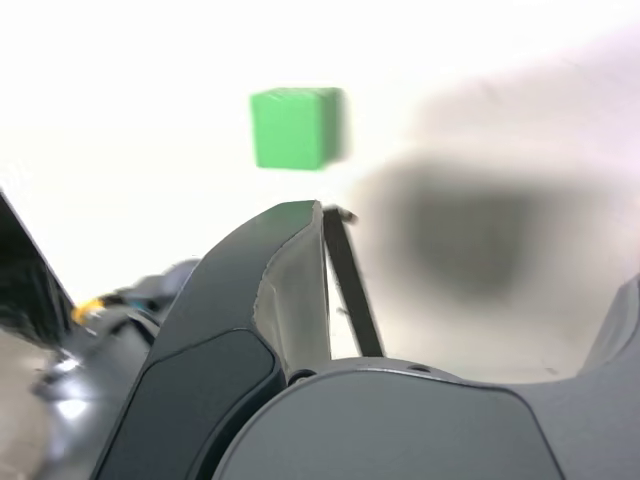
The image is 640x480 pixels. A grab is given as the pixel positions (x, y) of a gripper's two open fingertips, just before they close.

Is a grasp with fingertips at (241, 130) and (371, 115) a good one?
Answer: Yes

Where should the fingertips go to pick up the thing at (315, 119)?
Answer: [[246, 118], [363, 123]]

